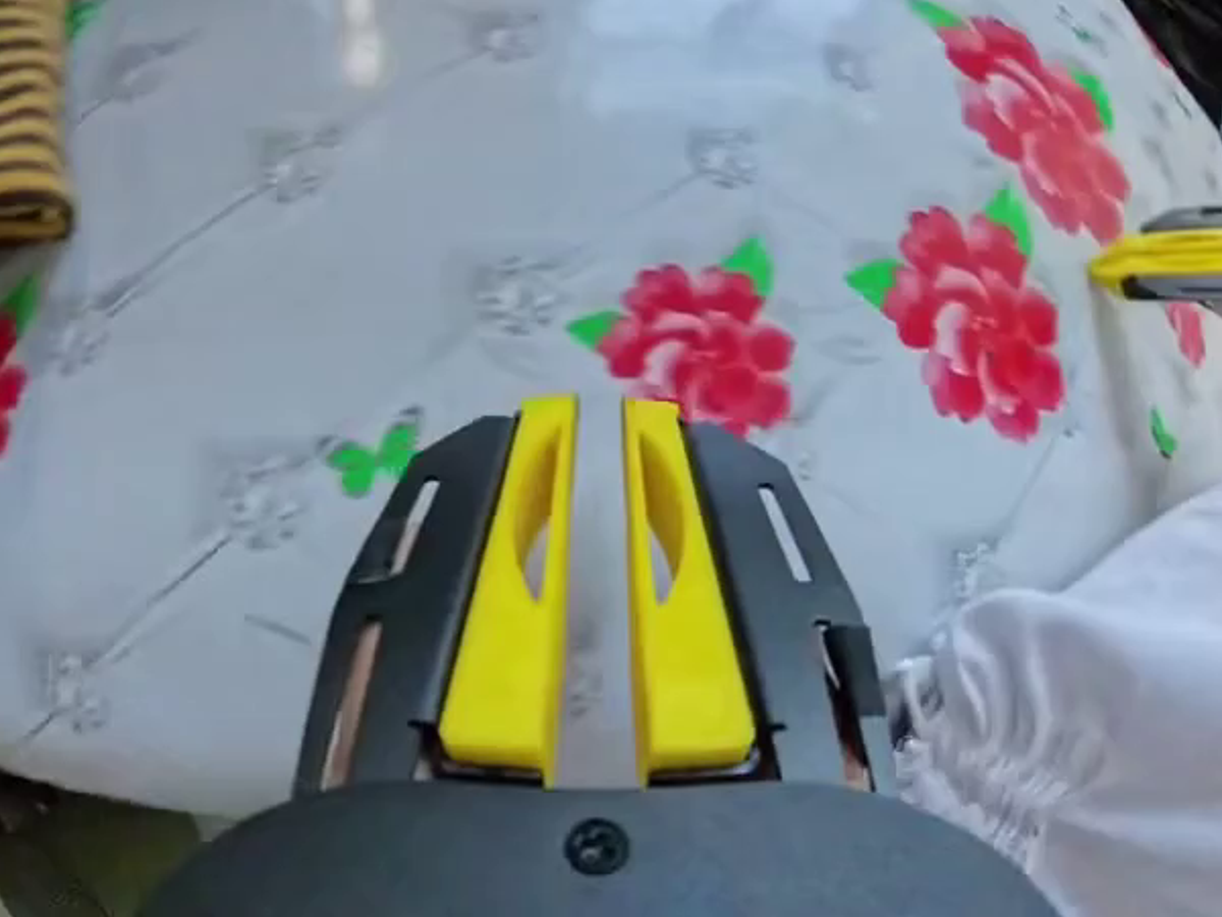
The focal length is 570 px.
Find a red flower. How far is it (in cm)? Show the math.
Location: (699, 345)
Edges: (622, 308), (789, 370)
Span in the image = √((789 − 622)² + (370 − 308)²) = 178 px
Physical span ≈ 8.8 cm
Depth = focal length × physical span / span in the image = 570 × 8.8 / 178 = 28.2 cm
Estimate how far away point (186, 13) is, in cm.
25.3
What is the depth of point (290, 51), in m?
0.26
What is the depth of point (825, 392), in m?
0.28
